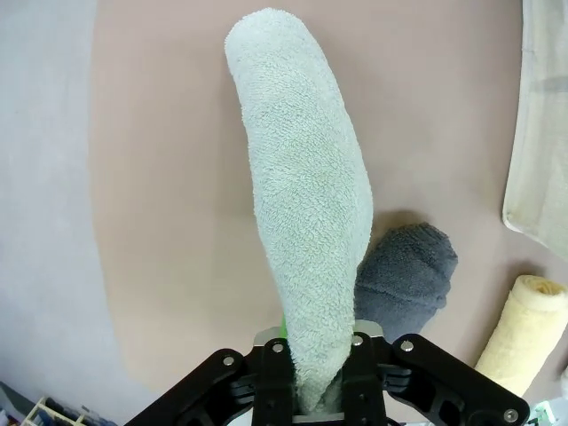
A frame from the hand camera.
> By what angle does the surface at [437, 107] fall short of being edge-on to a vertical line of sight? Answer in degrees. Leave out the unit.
90
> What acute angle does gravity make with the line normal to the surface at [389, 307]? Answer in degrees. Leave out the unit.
24
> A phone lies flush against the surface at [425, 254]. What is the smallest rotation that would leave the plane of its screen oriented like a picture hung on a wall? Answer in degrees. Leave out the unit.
46
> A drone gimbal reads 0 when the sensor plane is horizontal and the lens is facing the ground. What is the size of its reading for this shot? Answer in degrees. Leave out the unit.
20
